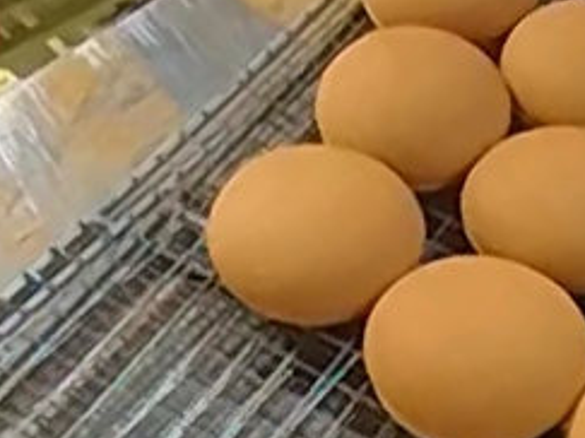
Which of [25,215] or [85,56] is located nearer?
[25,215]

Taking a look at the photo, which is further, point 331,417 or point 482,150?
point 482,150

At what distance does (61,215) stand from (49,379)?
111mm

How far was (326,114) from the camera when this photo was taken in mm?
735

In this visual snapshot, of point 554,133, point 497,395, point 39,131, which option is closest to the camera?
point 497,395

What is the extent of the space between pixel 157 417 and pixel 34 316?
0.260ft

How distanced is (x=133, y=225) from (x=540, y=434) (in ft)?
0.770

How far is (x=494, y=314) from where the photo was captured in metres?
0.635

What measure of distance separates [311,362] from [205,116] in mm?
183

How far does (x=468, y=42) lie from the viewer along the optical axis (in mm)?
748

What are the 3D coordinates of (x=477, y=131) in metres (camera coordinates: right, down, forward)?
(0.094, -0.045, 0.727)

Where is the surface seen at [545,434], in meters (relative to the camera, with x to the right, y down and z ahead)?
(0.110, 0.094, 0.620)

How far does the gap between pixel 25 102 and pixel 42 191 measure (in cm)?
6.5

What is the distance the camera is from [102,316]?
691mm

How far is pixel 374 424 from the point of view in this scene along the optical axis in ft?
2.093

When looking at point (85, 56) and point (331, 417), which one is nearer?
point (331, 417)

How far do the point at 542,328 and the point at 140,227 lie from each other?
0.700 ft

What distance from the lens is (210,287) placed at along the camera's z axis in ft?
2.284

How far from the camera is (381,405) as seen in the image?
0.636 metres

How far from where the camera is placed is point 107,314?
0.692 metres

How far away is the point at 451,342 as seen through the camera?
2.085ft

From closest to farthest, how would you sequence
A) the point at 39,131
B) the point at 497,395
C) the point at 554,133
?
the point at 497,395, the point at 554,133, the point at 39,131

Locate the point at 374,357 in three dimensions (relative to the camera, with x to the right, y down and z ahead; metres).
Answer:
(0.037, 0.062, 0.641)
